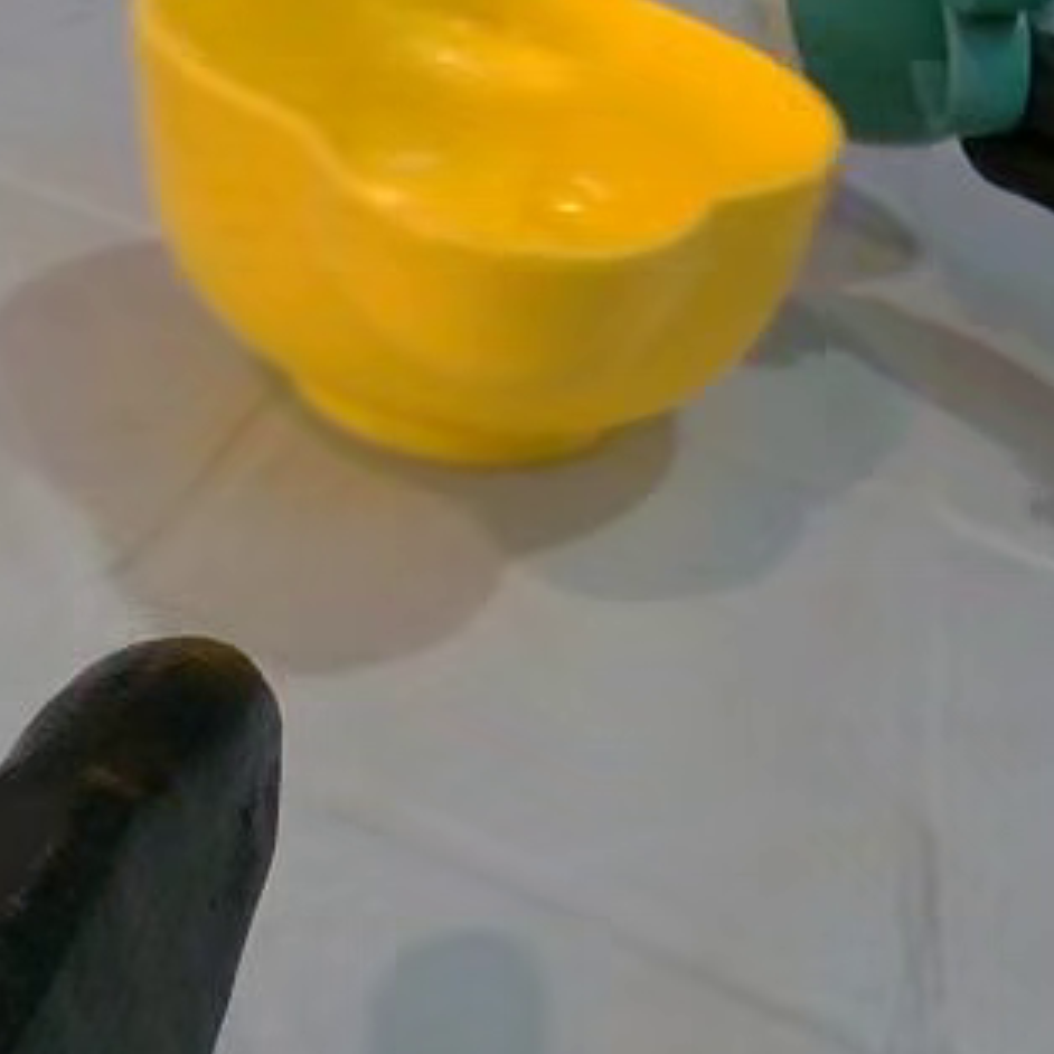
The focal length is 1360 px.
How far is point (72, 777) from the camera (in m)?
0.07
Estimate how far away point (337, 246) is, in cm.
17.6
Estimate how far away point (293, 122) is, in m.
0.18
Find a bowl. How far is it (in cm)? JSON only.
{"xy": [481, 176], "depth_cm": 26.5}
